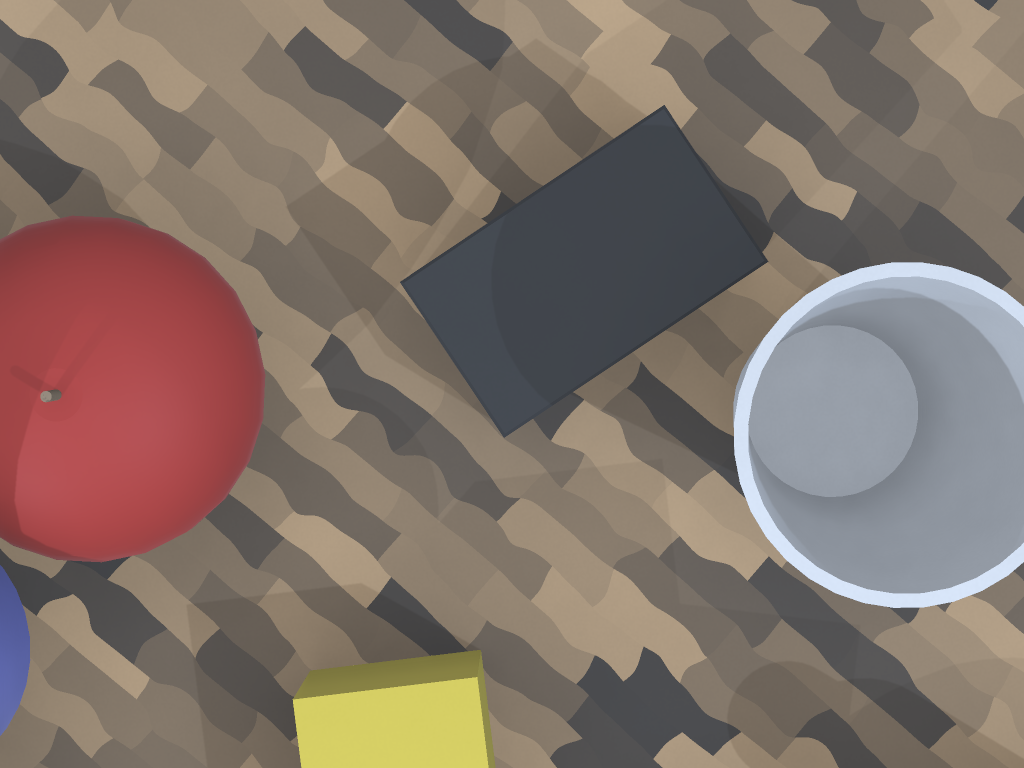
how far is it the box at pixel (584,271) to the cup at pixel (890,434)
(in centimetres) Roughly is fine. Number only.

10

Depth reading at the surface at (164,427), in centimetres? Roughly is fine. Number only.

49

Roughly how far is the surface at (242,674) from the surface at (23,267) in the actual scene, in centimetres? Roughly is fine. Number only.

13

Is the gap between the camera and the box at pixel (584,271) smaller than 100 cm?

yes

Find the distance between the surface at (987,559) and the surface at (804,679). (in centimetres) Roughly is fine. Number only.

12

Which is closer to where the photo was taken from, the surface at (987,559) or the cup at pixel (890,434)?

surface at (987,559)

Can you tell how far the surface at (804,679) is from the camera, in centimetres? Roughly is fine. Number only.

56

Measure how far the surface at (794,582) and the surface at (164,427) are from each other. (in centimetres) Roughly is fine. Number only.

18

